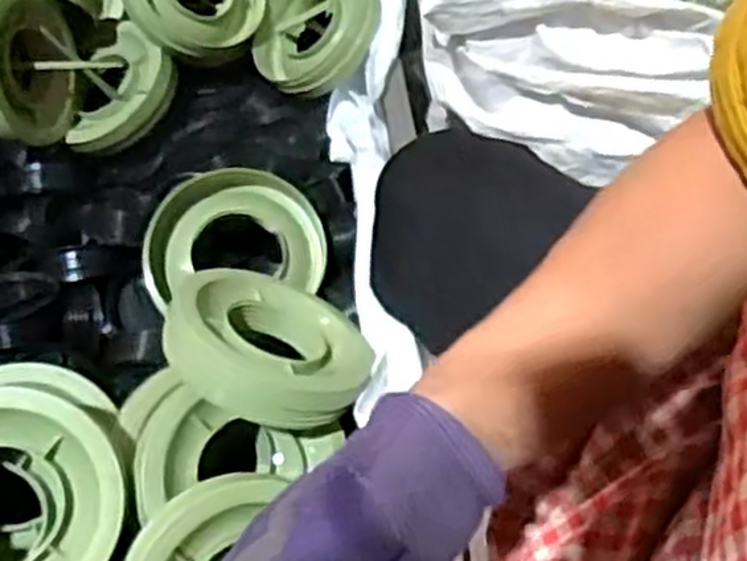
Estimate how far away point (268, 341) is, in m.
0.58
